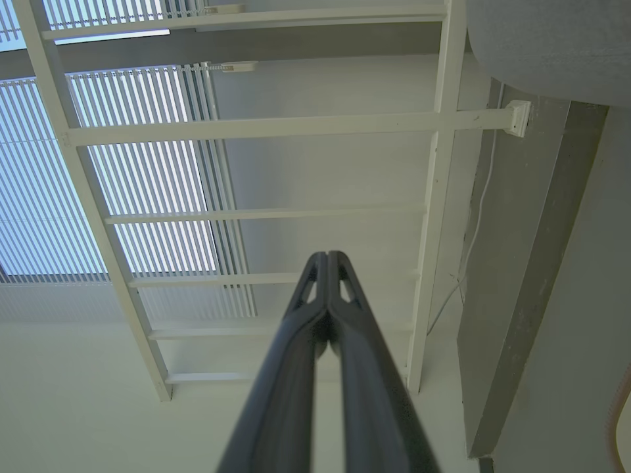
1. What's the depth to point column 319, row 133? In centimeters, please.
68.4
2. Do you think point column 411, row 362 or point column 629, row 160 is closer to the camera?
point column 629, row 160
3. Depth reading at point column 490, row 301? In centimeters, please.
83.4
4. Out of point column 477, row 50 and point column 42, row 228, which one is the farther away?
point column 42, row 228
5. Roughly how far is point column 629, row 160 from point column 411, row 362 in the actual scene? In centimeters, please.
73.1
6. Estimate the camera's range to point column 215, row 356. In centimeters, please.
107.8
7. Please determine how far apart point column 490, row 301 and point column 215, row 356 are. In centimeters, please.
85.7
